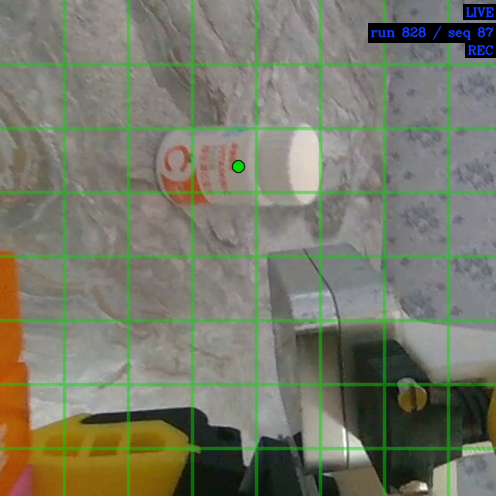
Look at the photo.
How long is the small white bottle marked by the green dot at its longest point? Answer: 3.6 inches
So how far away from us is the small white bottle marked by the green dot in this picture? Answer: 10.9 inches
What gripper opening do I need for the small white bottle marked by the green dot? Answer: 1.7 inches
